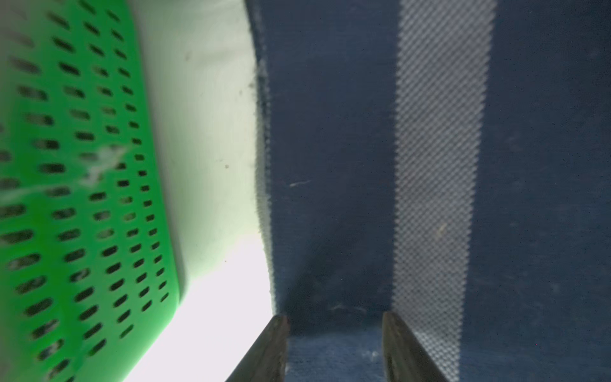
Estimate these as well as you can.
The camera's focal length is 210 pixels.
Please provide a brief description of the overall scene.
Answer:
A dark navy fabric with a lighter grey stripe lies across much of the view. To its left is a green plastic object with rows of holes, resembling a basket, and a pale surface is visible between them. Two dark gripper tips appear at the bottom edge.
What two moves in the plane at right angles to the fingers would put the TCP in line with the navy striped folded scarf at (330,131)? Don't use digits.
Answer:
Zero inches right, three inches up
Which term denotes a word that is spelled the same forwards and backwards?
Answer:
A palindrome
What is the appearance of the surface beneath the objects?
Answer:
The surface is pale, appearing white or off-white.
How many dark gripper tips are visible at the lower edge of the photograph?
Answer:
Two
